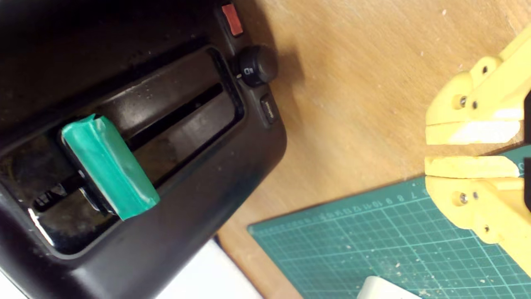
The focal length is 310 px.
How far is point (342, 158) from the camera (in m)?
0.36
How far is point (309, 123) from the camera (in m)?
0.36
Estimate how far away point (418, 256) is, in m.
0.37
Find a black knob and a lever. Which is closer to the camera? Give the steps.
Black knob: pixel (256, 65), depth ≈ 27.3 cm
Lever: pixel (110, 165), depth ≈ 16.6 cm
Depths: 16.6 < 27.3
Closer: lever
